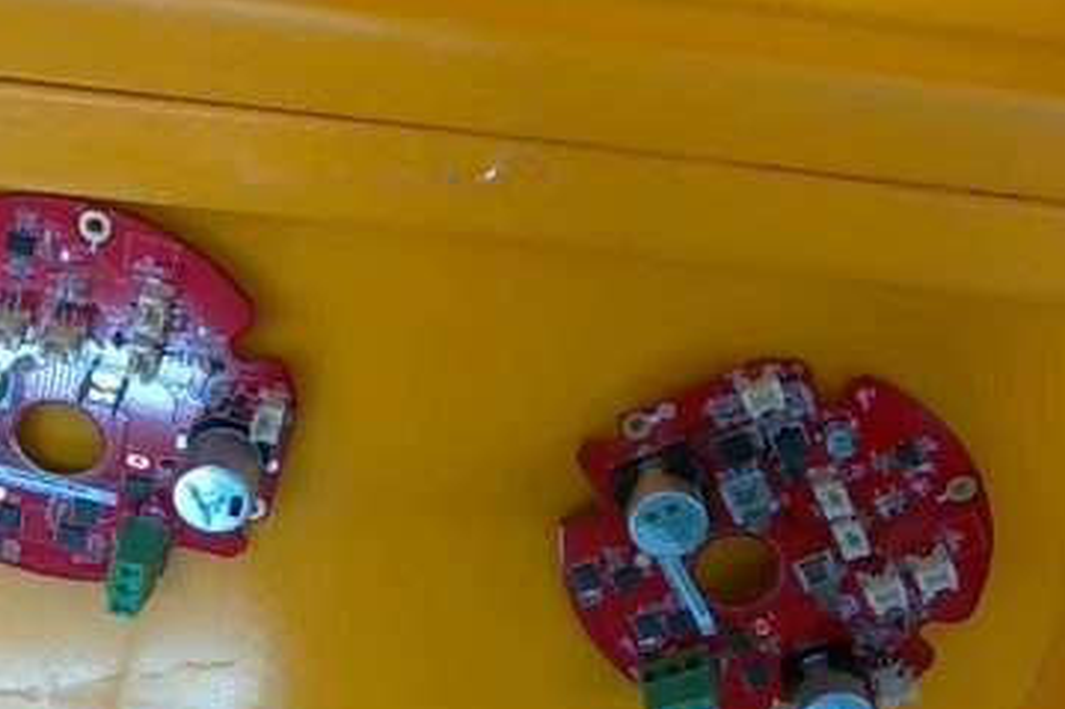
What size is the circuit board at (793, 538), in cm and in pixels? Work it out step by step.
True span ≈ 9.1 cm
Edge pixels: (560, 567), (987, 515)
Span in the image = √((987 − 560)² + (567 − 515)²) = 430 px
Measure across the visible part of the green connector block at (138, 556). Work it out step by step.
True span ≈ 2.0 cm
Edge pixels: (124, 615), (148, 520)
Span in the image = √((148 − 124)² + (615 − 520)²) = 98 px
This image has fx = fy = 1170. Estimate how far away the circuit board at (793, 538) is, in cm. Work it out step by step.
Depth = focal length × true span / span in the image = 1170 × 9.1 / 430 = 24.8 cm
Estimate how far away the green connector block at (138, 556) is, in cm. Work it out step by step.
Depth = focal length × true span / span in the image = 1170 × 2.0 / 98 = 23.9 cm
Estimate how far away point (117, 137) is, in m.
0.165
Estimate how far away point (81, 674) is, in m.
0.272
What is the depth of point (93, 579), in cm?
25.8
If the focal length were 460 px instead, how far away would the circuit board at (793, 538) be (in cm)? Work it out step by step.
Depth = focal length × true span / span in the image = 460 × 9.1 / 430 = 9.7 cm
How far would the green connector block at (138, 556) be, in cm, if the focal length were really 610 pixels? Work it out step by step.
Depth = focal length × true span / span in the image = 610 × 2.0 / 98 = 12.4 cm
